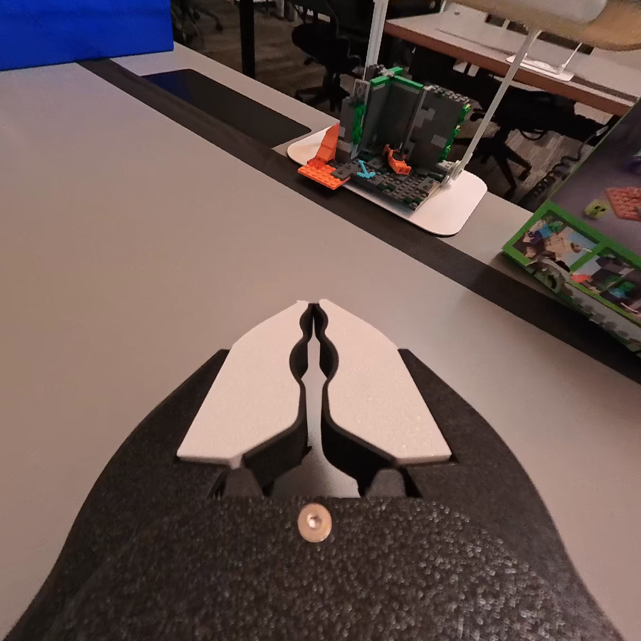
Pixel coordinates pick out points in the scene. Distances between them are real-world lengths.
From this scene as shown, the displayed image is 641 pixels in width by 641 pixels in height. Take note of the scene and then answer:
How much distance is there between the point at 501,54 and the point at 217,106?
1.315 meters

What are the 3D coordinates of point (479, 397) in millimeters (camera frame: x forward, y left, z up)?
(198, -109, -53)

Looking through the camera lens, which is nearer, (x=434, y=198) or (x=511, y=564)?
(x=511, y=564)

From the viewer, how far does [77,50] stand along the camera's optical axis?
398 mm

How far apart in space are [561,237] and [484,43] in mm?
1469

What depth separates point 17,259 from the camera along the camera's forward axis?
0.657 feet

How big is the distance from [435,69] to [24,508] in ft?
5.520

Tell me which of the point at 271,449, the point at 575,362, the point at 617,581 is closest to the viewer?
the point at 271,449

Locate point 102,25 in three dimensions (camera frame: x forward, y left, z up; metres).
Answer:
(0.402, 0.309, 0.417)

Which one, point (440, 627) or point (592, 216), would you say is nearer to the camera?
point (440, 627)

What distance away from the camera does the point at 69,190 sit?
25.1 cm

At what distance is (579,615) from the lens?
0.142 ft

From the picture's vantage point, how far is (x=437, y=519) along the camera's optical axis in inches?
1.97

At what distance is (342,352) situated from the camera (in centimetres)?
9.5

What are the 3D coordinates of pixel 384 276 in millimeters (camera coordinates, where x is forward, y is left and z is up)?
(253, -56, 38)

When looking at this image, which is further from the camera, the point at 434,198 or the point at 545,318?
the point at 434,198

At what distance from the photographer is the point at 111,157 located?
0.289 m

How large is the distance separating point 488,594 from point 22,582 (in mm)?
175

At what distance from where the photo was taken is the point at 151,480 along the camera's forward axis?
58 millimetres

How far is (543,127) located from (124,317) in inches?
63.25

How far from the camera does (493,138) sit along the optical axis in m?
1.812

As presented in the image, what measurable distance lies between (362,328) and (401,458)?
51 mm

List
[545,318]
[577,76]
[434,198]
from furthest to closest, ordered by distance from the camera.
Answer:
1. [577,76]
2. [434,198]
3. [545,318]
